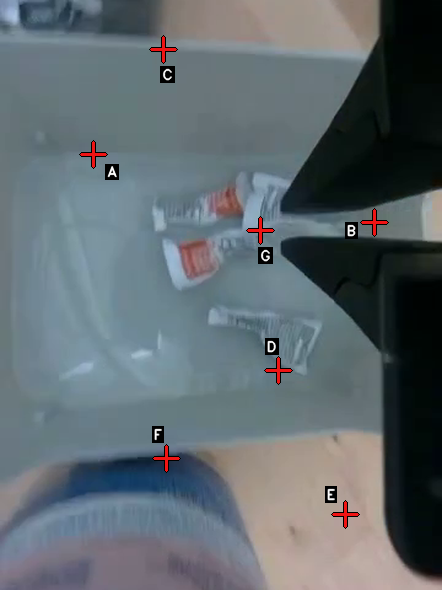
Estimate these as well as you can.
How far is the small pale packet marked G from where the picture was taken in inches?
7.8 inches
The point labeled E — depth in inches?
8.3 inches
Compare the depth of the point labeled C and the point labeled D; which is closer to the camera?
the point labeled C
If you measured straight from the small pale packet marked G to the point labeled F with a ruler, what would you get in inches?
4.4 inches
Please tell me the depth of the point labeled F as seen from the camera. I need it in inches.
6.4 inches
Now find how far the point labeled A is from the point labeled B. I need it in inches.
5.8 inches
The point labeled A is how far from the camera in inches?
7.4 inches
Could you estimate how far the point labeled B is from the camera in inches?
8.1 inches
